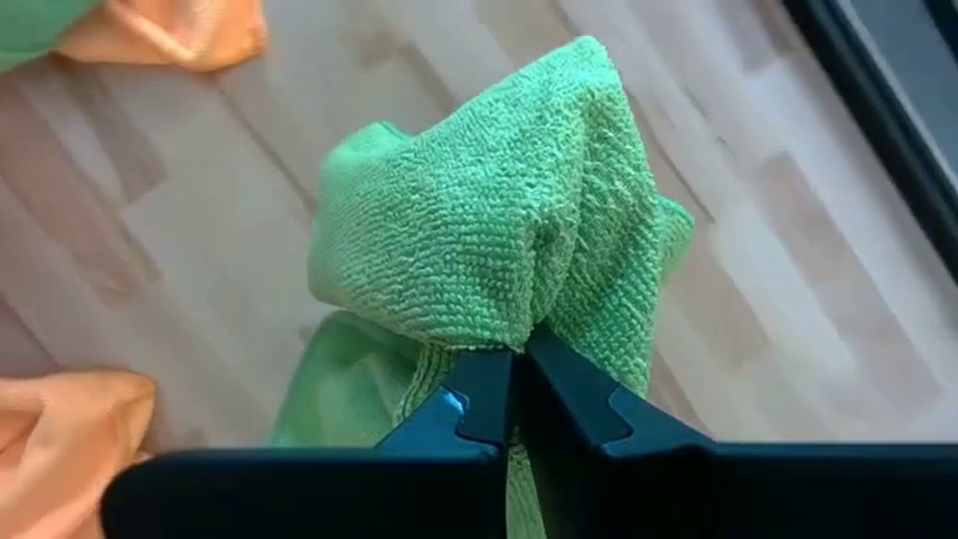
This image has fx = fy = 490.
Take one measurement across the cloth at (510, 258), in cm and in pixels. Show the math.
Actual size ≈ 7.5 cm
Edges: (367, 318), (659, 196)
Size in pixels = √((659 − 367)² + (318 − 196)²) = 316 px
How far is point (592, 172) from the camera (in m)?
0.111
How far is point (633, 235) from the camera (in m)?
0.113
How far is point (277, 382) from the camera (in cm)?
32.2
